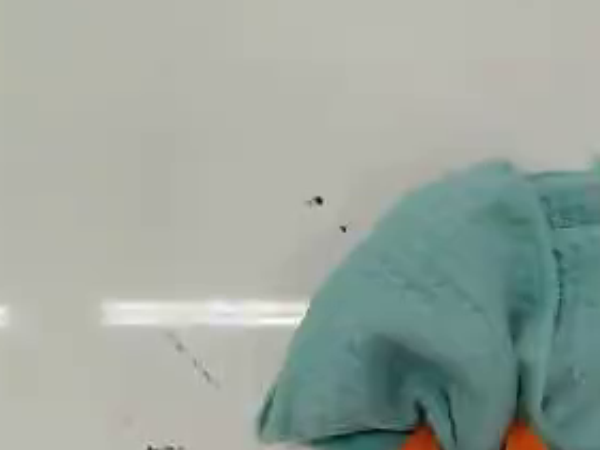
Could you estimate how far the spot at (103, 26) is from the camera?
300 mm
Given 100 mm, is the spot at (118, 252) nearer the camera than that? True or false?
False
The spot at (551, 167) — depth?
213 mm
